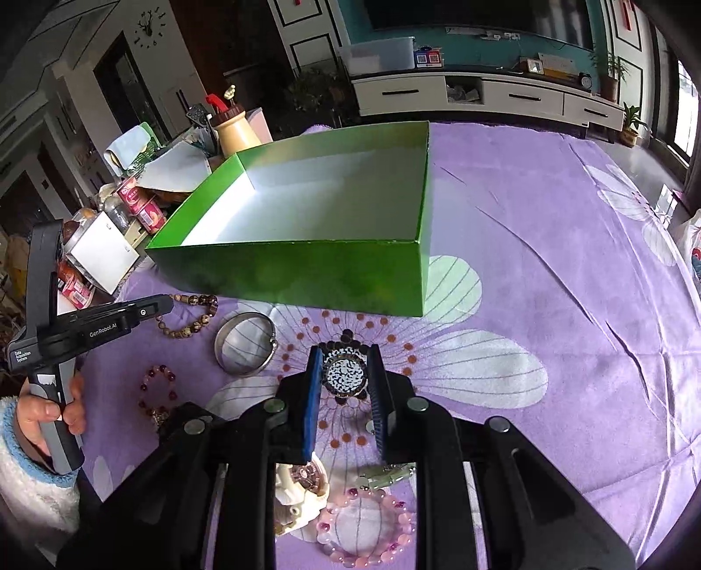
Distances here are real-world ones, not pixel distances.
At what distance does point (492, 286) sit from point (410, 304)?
0.240 ft

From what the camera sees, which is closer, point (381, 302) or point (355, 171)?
point (381, 302)

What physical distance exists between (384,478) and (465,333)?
10.9cm

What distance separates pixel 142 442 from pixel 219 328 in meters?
0.145

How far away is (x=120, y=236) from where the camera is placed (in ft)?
1.167

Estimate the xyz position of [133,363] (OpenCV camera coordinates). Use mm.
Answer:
(-245, 90, 229)

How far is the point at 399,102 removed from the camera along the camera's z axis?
1.454 meters

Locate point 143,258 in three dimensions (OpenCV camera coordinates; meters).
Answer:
(-0.373, -0.048, 0.392)

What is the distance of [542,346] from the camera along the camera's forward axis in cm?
14.8

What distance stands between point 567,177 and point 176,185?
61.4 cm

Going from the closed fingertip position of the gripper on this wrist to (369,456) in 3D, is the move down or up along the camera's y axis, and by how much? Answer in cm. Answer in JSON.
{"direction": "down", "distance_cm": 6.6}

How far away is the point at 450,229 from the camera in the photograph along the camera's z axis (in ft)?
0.785

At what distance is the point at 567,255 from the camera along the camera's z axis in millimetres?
184

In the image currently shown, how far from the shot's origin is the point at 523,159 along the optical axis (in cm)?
29.4

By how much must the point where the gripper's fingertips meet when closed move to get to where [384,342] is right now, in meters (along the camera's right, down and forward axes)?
(0.026, 0.004, 0.056)

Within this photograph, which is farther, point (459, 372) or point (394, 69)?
point (394, 69)

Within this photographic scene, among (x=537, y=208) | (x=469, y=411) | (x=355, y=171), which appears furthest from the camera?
(x=355, y=171)

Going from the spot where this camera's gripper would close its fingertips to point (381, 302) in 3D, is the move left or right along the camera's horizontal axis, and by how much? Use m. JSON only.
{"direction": "right", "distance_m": 0.023}

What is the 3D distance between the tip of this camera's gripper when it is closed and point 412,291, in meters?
0.063

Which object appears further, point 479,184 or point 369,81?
point 369,81

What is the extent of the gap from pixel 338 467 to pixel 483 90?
6.276 feet

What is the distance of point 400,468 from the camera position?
0.415ft

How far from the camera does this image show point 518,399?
133mm

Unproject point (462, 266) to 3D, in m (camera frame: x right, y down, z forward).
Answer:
(0.096, -0.015, 0.209)

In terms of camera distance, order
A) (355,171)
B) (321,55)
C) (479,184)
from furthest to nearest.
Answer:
(321,55) → (355,171) → (479,184)

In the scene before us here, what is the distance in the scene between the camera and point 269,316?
22.5cm

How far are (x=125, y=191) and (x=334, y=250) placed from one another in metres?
0.476
